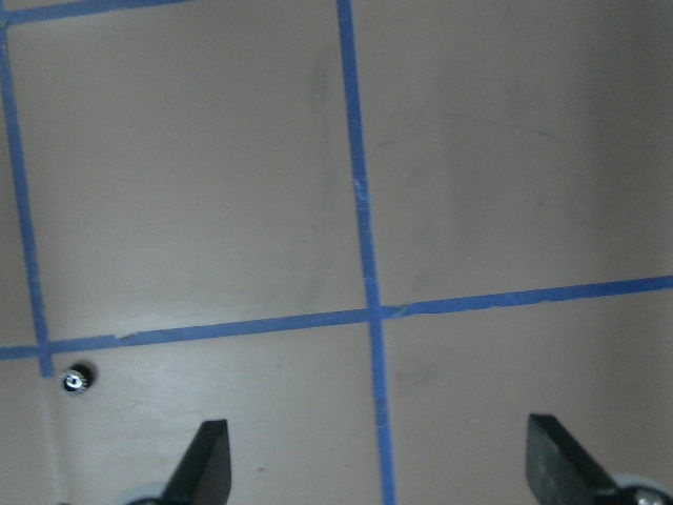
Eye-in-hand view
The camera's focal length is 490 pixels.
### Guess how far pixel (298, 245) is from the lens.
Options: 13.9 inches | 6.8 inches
13.9 inches

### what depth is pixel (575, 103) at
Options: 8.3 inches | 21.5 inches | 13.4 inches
13.4 inches

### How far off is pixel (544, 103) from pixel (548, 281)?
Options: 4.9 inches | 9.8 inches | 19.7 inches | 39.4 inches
4.9 inches

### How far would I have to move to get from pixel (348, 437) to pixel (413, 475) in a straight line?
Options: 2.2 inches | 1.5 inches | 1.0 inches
2.2 inches

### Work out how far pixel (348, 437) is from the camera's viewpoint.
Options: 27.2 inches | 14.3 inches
14.3 inches

